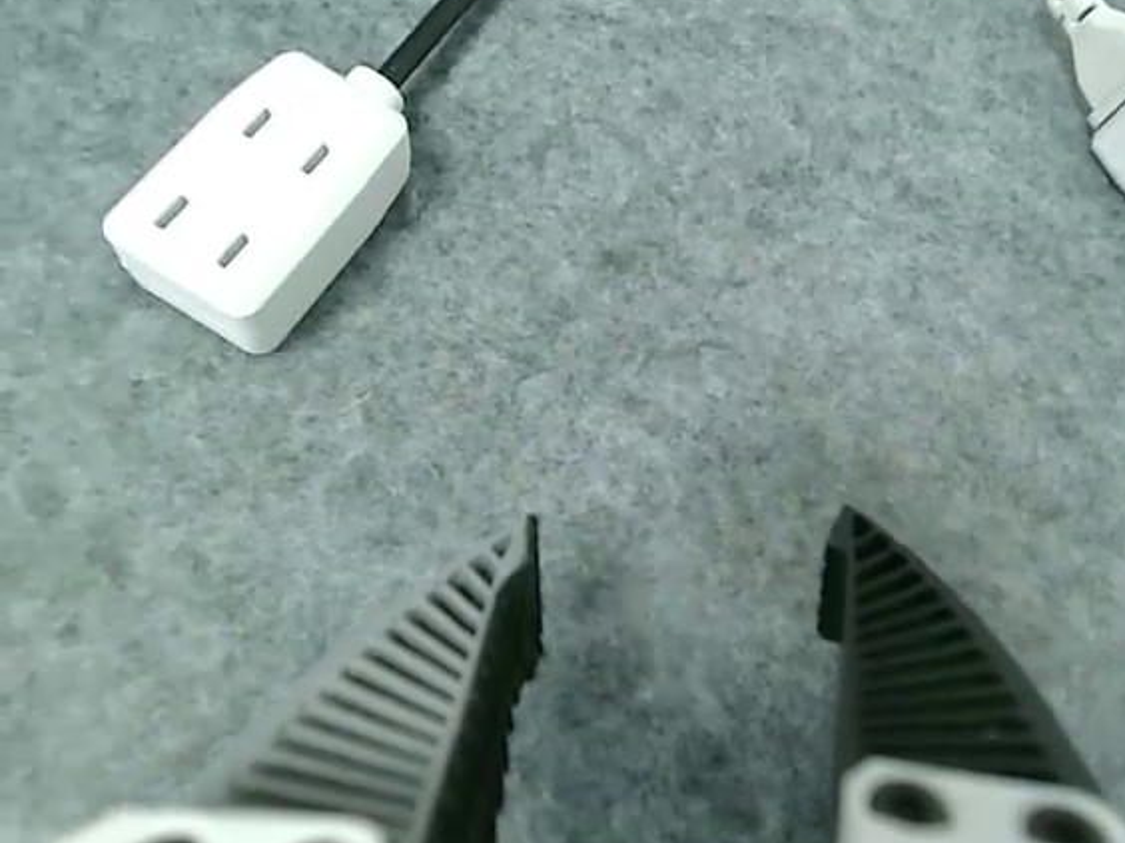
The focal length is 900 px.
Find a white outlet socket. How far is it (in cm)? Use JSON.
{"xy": [258, 194], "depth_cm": 13.9}
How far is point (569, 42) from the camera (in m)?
0.177
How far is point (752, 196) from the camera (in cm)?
17.6
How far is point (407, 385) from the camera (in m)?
0.152
